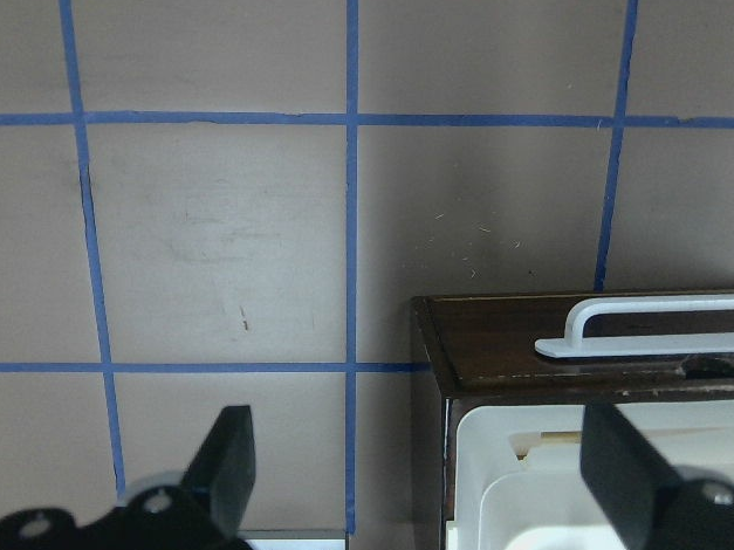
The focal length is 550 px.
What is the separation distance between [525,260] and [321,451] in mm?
281

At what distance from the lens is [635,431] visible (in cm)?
12.4

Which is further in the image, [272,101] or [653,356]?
[272,101]

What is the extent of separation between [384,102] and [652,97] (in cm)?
23.9

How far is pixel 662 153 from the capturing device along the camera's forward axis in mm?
493

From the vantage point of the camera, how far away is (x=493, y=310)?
471mm

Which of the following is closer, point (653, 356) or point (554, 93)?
point (653, 356)

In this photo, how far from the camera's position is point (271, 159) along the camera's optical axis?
0.492 m

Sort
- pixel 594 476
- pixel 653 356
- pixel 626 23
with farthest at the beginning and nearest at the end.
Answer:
pixel 626 23
pixel 653 356
pixel 594 476

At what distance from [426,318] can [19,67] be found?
0.408 m

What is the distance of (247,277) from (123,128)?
0.557 ft

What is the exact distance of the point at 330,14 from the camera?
0.463 metres

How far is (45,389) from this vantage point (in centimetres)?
54.5

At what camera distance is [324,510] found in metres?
0.581

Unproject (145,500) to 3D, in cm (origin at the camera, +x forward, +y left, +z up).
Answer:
(9.8, 3.9, -4.0)

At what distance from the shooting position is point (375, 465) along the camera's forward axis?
1.863 ft

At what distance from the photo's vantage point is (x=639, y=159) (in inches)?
19.46

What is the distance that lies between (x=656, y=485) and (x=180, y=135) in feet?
1.542

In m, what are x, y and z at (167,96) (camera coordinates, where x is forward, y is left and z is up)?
(0.479, 0.173, 0.155)

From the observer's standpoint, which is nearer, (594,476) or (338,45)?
(594,476)

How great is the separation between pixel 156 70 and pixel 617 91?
40.3 cm

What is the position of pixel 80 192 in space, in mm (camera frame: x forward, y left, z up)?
(498, 258, 74)

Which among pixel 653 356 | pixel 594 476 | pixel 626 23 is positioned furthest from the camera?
pixel 626 23
